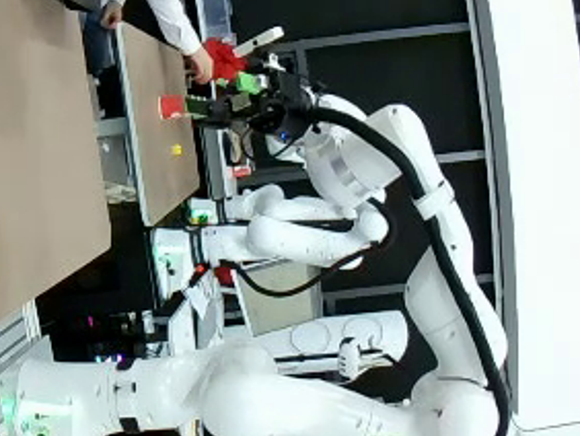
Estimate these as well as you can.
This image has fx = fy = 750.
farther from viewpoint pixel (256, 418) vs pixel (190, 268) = pixel (190, 268)
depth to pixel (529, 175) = 13ft
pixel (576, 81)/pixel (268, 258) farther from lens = pixel (576, 81)
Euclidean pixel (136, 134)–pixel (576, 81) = 9ft
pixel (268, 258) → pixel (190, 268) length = 1ft
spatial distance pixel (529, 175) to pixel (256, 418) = 11ft
